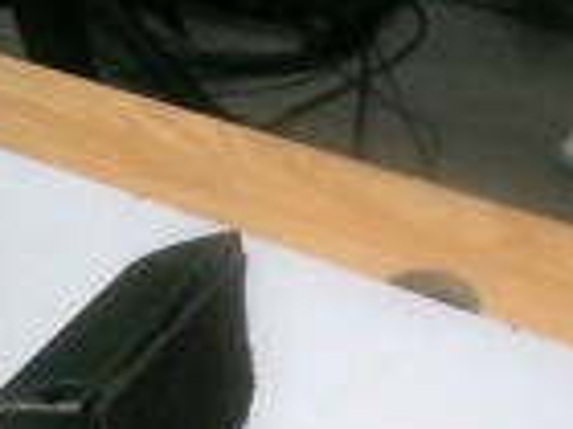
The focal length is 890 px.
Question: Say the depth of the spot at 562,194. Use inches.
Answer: Roughly 57.0 inches.

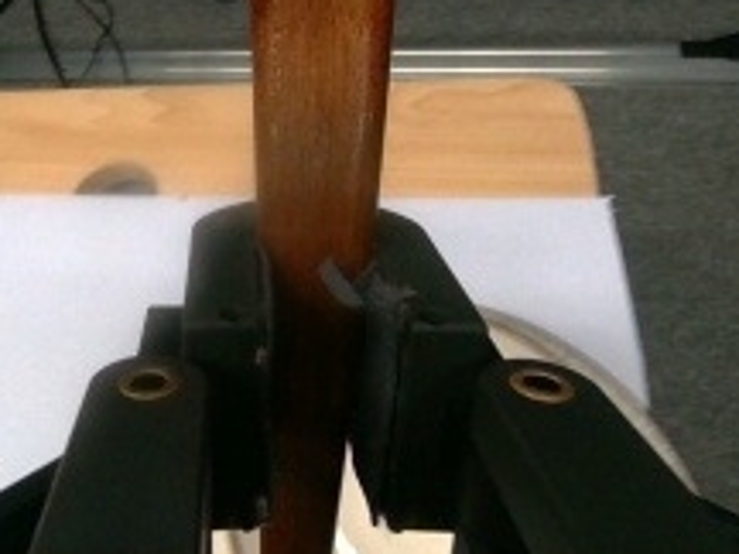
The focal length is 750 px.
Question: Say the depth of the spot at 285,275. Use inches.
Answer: Roughly 3.4 inches.

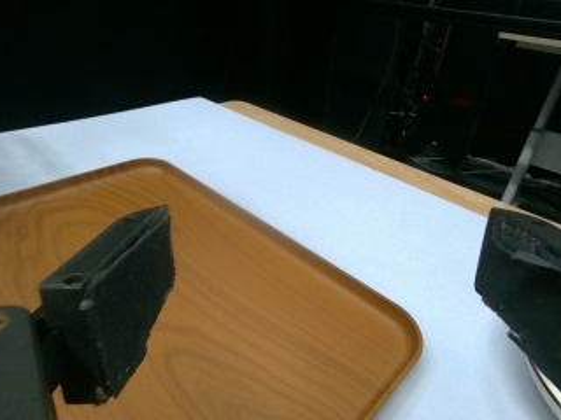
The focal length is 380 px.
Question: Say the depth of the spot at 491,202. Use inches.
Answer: Roughly 20.0 inches.

